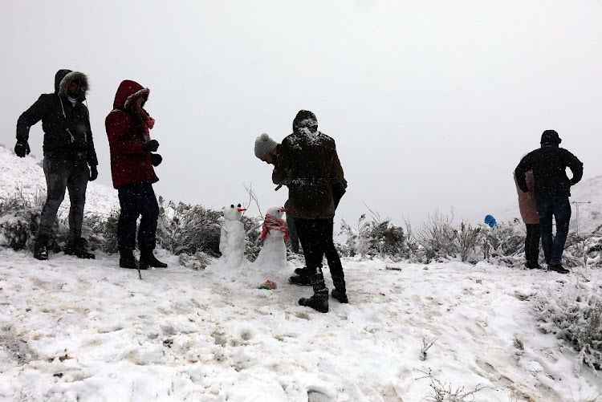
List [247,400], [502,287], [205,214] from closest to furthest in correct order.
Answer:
1. [247,400]
2. [502,287]
3. [205,214]

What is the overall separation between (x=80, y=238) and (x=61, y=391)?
3.10 m

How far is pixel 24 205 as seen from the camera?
4.77 meters

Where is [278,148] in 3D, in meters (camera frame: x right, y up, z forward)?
(-0.24, 0.57, 3.61)

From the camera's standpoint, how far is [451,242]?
22.4ft

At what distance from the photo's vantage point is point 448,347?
9.56 feet

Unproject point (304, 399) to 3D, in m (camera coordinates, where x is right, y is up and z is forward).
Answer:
(0.02, -1.21, 2.03)

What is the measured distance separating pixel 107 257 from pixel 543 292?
18.4 ft

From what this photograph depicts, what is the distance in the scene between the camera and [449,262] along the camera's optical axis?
6.34 metres

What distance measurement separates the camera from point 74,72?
4.10 metres

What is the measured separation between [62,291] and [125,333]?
1013 mm

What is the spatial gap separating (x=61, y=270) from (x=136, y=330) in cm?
165

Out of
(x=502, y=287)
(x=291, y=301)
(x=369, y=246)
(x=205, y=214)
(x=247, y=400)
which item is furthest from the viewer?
(x=369, y=246)

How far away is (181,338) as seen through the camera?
2475 millimetres

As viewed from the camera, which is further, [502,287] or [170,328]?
[502,287]

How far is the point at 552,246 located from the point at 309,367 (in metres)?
5.17

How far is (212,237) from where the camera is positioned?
572 cm

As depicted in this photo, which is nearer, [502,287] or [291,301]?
[291,301]

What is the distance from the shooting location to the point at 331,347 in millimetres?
2680

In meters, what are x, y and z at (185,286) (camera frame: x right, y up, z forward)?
(-1.25, -0.93, 3.60)

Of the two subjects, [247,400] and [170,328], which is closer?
[247,400]

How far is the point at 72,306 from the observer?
2650 millimetres

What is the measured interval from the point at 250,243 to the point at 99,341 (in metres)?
3.38
